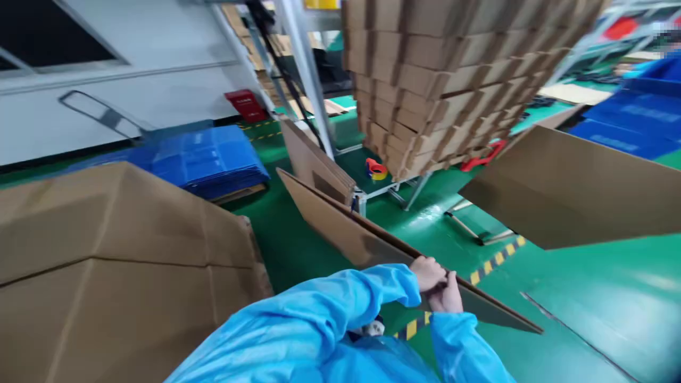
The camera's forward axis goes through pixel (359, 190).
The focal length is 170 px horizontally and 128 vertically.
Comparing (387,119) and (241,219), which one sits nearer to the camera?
(387,119)

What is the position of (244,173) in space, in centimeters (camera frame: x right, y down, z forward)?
(-102.9, -19.8, 152.2)

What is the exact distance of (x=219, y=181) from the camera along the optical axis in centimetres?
150.2

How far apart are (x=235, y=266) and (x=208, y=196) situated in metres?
1.09

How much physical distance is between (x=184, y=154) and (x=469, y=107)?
2.16 metres

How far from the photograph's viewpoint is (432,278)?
1.383 ft

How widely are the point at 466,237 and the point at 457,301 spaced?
1.16 metres

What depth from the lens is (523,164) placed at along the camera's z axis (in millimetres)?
803

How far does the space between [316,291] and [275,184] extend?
72.05 inches

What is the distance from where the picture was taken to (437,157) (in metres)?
0.67

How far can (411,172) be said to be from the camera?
0.68 metres

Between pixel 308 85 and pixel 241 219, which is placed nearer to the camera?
pixel 308 85

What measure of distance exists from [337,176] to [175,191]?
94.4 centimetres

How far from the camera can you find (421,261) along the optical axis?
1.493ft

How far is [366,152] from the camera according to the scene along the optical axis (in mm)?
1051

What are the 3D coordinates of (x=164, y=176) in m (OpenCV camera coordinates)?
(-1.538, -0.142, 1.339)

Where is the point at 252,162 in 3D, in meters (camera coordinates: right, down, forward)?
(-0.916, -0.314, 1.457)

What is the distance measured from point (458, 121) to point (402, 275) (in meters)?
0.58

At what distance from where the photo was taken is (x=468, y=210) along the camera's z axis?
1.49 m

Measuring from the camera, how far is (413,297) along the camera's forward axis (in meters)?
0.36
